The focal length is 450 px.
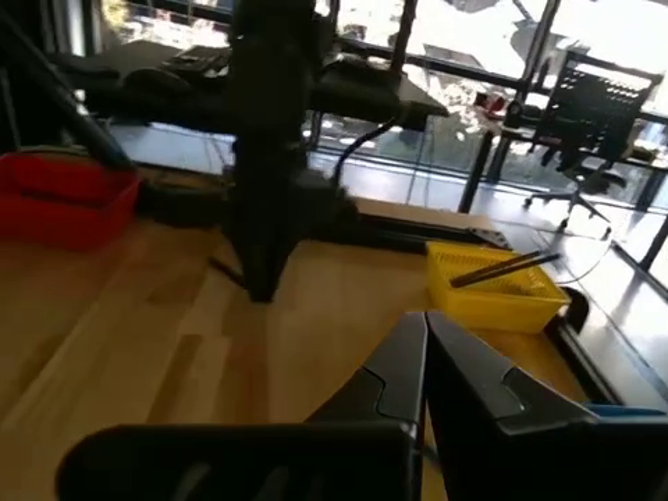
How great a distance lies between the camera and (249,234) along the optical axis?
15.25 inches

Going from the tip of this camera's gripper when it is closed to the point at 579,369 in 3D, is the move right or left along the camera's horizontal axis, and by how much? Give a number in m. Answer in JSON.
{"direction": "right", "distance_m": 0.240}

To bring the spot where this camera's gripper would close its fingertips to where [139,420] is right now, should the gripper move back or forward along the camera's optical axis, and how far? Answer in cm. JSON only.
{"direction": "forward", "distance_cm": 23.6}

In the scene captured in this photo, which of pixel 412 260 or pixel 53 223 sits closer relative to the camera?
pixel 53 223

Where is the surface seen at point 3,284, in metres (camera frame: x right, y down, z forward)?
(-0.303, 0.032, 0.451)

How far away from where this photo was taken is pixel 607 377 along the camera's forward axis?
0.44 m

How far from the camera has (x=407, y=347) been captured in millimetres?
82

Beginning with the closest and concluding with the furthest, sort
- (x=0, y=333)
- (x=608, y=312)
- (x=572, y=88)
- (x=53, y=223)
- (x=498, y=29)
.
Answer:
(x=0, y=333)
(x=53, y=223)
(x=572, y=88)
(x=608, y=312)
(x=498, y=29)

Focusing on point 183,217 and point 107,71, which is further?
point 107,71

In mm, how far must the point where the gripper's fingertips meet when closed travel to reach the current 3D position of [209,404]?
302

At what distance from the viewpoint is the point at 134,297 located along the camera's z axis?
465 millimetres

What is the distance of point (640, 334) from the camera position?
2.12 meters

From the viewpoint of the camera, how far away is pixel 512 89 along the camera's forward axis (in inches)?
133.59

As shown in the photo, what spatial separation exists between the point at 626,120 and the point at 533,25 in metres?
1.56

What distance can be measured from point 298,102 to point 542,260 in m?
0.38

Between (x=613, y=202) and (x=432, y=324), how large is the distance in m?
4.12

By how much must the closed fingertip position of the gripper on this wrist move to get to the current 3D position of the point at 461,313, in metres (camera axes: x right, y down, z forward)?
(0.119, 0.052, 0.383)

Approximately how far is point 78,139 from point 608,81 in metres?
2.23

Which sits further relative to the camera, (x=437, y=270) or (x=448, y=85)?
(x=448, y=85)

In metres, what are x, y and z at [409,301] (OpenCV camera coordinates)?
(0.092, 0.061, 0.535)

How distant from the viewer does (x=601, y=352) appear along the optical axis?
6.361ft

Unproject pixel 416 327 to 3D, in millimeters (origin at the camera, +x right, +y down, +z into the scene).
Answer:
(17, 16, 92)

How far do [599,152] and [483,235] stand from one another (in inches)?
73.93

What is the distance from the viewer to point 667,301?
2.48m

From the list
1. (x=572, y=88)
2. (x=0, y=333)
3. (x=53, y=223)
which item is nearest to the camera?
(x=0, y=333)

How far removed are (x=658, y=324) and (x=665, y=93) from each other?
2209 millimetres

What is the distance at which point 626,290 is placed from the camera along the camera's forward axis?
252.3 cm
